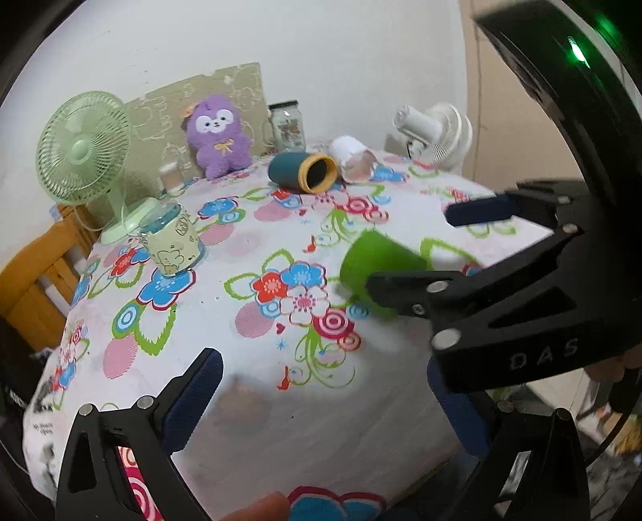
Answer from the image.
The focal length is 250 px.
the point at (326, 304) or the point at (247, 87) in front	The point at (326, 304).
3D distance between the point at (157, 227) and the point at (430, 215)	312 mm.
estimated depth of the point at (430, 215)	278 mm.
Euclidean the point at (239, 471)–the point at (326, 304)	140 mm.
